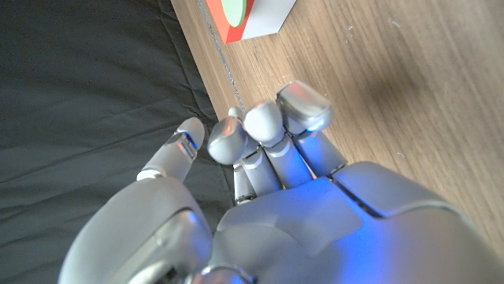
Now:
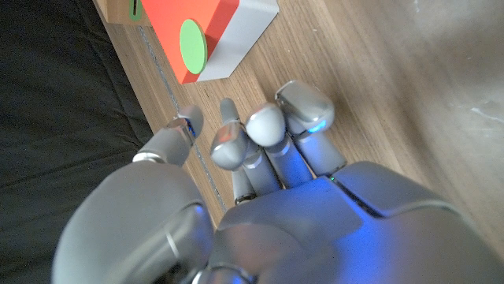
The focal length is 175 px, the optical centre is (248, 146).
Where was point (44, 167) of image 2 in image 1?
[136, 131]
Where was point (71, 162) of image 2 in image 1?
[153, 128]
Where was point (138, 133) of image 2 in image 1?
[200, 105]
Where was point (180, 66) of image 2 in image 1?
[223, 21]
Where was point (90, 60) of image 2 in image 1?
[163, 39]
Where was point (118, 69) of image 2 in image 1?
[184, 45]
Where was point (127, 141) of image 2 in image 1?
[191, 111]
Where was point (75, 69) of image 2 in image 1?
[152, 48]
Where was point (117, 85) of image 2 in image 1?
[183, 60]
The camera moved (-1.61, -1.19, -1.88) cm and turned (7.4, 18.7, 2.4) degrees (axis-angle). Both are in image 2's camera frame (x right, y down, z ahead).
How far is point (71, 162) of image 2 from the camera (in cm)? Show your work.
Same point in image 1: (153, 128)
Lens distortion: small
With the camera's turn undone = (153, 128) rotated by (-7.4, -18.7, -2.4) degrees = (59, 156)
Disparity in x = 59 − 71 = -12 px
Pixels from centre = 59 − 248 = -189 px
Depth = (focal length × move right − pixels from centre × move ahead) ÷ disparity = (175 × (-1.61) − (-189) × (-1.88)) ÷ (-12) = (-281.75 − 355.32) ÷ (-12) = -637.07 ÷ (-12) = 53.1 cm
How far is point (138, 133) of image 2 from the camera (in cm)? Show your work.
Same point in image 1: (200, 105)
Lens distortion: small
With the camera's turn undone = (200, 105) rotated by (-7.4, -18.7, -2.4) degrees = (130, 127)
Disparity in x = 130 − 138 = -8 px, too small to triangulate
Depth ≈ 64.1 cm
